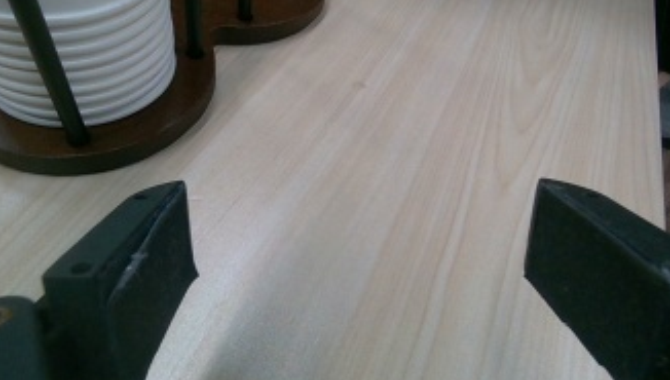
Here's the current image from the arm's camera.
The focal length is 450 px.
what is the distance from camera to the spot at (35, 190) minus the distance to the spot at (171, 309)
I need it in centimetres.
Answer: The additional distance from the camera to the spot at (35, 190), beyond the spot at (171, 309), is 6.7 cm.
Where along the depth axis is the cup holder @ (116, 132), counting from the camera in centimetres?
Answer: The image puts the cup holder @ (116, 132) at a depth of 16.2 cm.
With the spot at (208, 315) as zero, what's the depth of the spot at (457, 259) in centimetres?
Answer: Relative to the camera, the spot at (457, 259) is deeper than the spot at (208, 315) by 3.0 cm.
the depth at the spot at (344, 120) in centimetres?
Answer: Measured from the camera, the spot at (344, 120) is 20.3 cm away.
